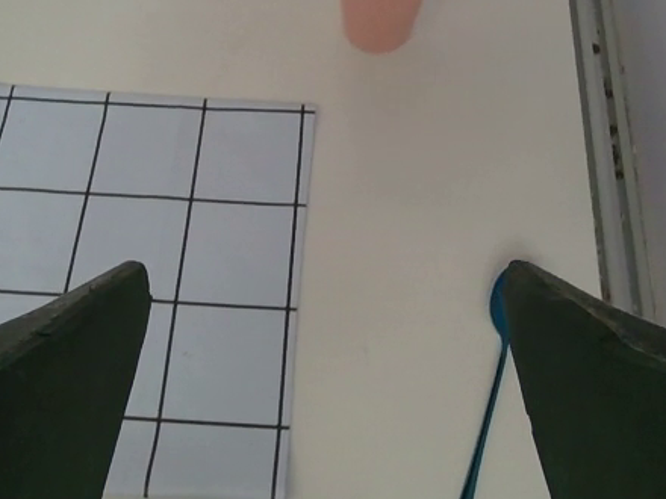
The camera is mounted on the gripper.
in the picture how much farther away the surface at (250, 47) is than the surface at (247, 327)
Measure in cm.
7.4cm

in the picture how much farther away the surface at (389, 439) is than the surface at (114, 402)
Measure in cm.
28.8cm

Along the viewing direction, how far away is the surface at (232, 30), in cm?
51.5cm

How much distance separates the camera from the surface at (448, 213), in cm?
46.8cm

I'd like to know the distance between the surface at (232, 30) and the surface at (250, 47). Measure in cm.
2.5cm

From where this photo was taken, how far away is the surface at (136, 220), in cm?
45.8cm

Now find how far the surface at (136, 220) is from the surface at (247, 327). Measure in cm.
12.2cm

